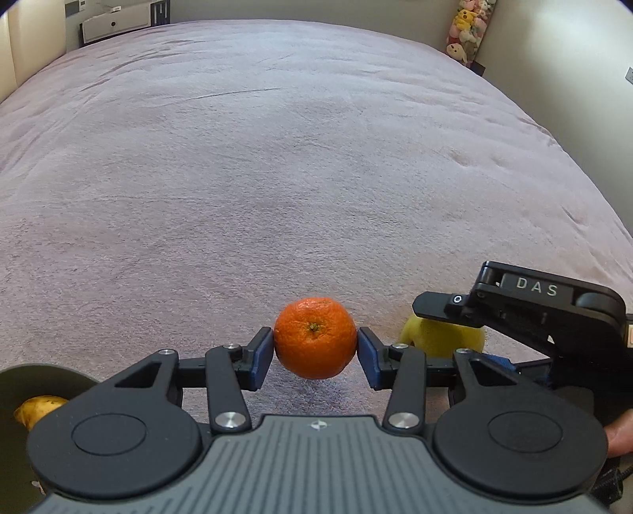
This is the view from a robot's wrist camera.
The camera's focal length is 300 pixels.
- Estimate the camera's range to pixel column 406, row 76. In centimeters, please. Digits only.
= 62.9
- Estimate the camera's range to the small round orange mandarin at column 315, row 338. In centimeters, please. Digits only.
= 13.3
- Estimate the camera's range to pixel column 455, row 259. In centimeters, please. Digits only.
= 27.7
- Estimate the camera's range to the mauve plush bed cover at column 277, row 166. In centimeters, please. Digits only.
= 32.1
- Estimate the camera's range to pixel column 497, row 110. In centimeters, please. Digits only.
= 66.1
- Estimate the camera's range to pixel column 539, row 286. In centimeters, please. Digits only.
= 10.7
